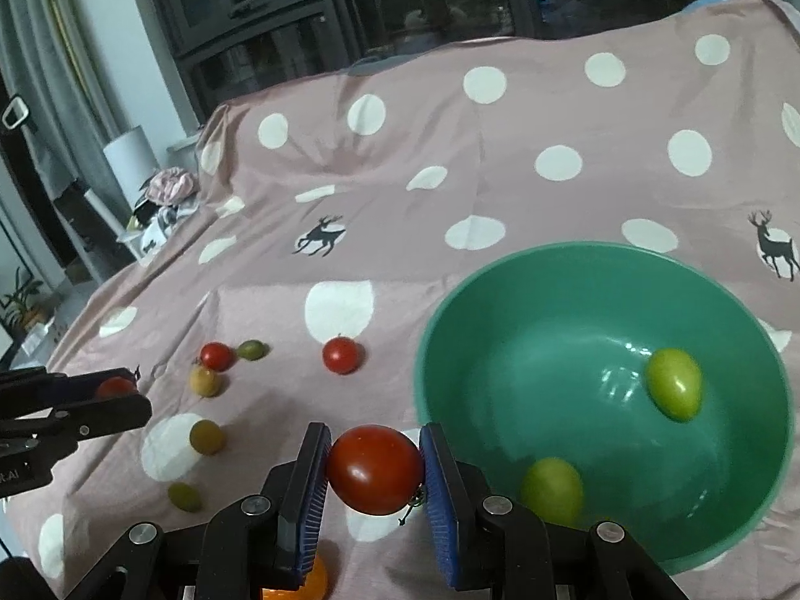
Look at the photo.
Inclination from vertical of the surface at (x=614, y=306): 17°
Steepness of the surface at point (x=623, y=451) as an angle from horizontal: 4°
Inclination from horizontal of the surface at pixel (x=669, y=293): 73°
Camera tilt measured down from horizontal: 38°
